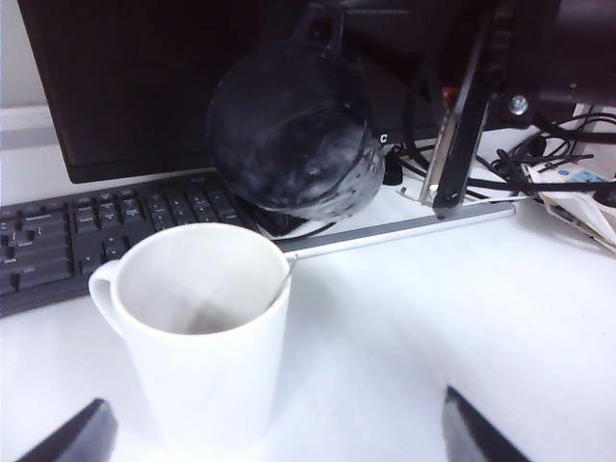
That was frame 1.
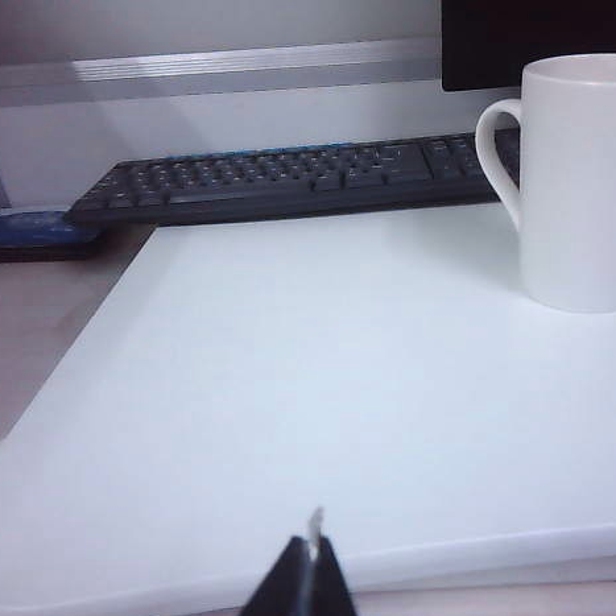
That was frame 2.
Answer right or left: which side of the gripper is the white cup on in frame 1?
left
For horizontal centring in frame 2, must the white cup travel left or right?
left
